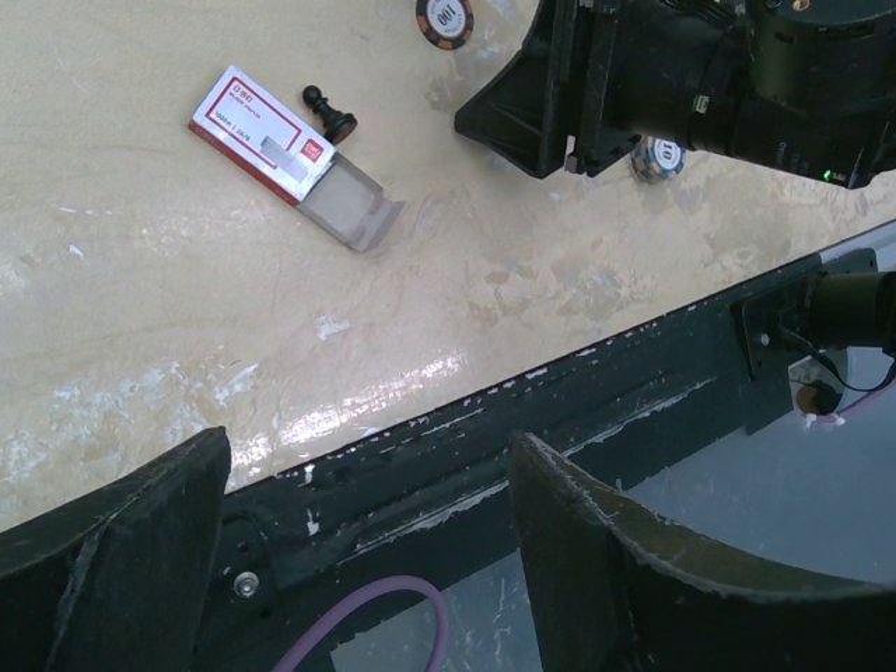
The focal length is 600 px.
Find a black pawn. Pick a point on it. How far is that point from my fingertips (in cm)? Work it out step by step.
Where the fingertips would meet: pixel (368, 440), depth ≈ 14.8 cm
Black pawn: pixel (340, 122), depth ≈ 32.5 cm
Forward = object depth - fingertip depth = 32.5 - 14.8 = 17.7 cm
Right of the fingertips ≈ -2.5 cm
Down from the fingertips ≈ -14.2 cm
Straight-line distance = √(forward² + right² + down²) = √(17.7² + (-2.5)² + (-14.2)²) = 22.8 cm
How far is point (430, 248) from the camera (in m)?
0.373
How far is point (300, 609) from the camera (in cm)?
33.9
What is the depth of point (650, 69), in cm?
26.5
